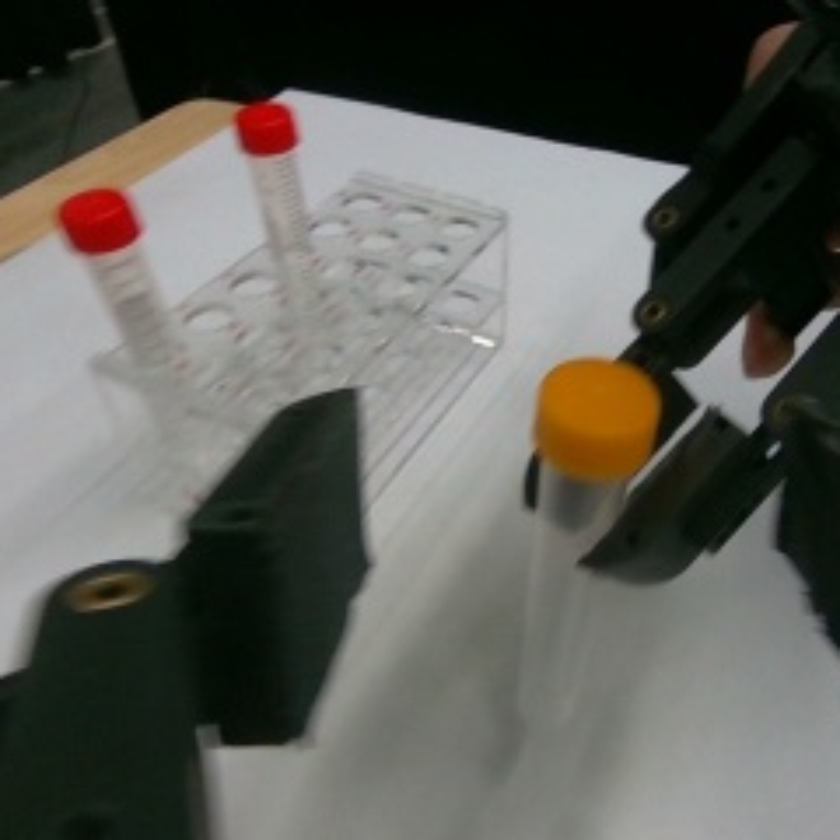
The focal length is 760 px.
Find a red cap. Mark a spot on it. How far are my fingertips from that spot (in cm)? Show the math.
Where the fingertips would meet: pixel (568, 471), depth ≈ 11.4 cm
Red cap: pixel (99, 222), depth ≈ 21.2 cm
Forward = object depth − fingertip depth = 21.2 − 11.4 = 9.8 cm
Right of the fingertips ≈ -12.3 cm
Down from the fingertips ≈ -6.3 cm
Total distance = √(forward² + right² + down²) = √(9.8² + (-12.3)² + (-6.3)²) = 16.9 cm
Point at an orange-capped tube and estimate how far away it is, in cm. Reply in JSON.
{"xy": [600, 393], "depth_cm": 13.0}
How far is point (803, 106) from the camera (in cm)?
15.8
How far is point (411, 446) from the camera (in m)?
0.324
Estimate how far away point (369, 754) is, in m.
0.231
